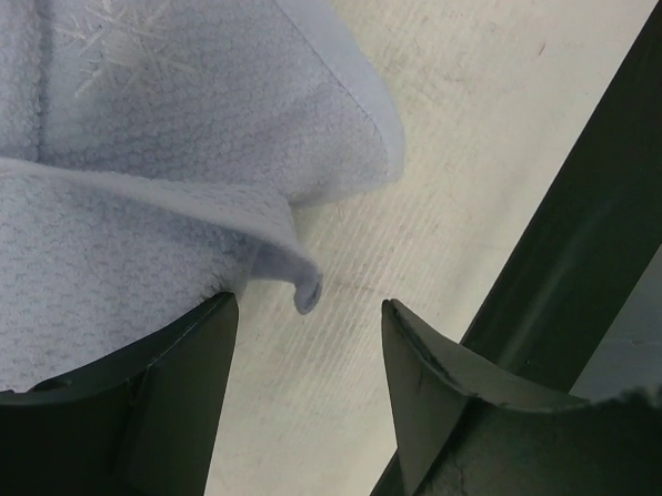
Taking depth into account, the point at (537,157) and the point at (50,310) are 23.3 cm apart.
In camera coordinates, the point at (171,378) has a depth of 8.9 cm.
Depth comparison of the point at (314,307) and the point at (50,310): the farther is the point at (314,307).
